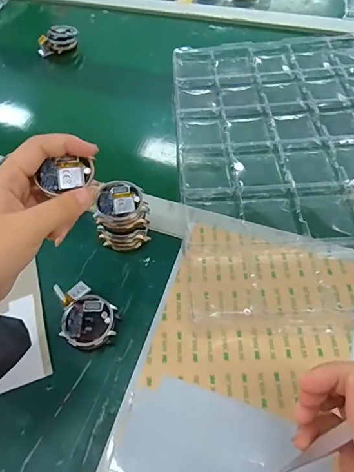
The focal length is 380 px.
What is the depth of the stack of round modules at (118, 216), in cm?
37.4
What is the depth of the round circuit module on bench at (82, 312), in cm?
34.0
